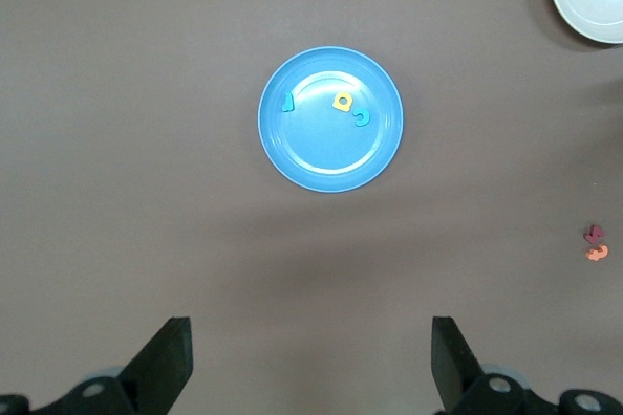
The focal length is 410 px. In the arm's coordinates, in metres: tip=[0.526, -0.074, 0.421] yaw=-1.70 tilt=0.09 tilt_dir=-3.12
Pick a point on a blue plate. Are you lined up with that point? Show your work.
Blue plate: pixel (325, 152)
Going straight down, the gripper lands at: (327, 162)
Gap right in the picture ≈ -0.003 m
Gap up in the picture ≈ 0.015 m
Picture right, in the arm's axes = (cos(yaw), sin(yaw)) = (cos(-1.70), sin(-1.70)) = (-0.129, -0.992)
Picture up, in the arm's axes = (-sin(yaw), cos(yaw)) = (0.992, -0.129)
Move = gap right × picture right + gap up × picture up = -0.003 × (-0.129, -0.992) + 0.015 × (0.992, -0.129) = (0.015, 0.001) m
New position = tip + move = (0.526, -0.074) + (0.015, 0.001) = (0.541, -0.073) m
Distance to move = √(0.015² + 0.001²) = 0.015 m
Lined up (within 0.02 m)? 0.015 < 0.02, so yes
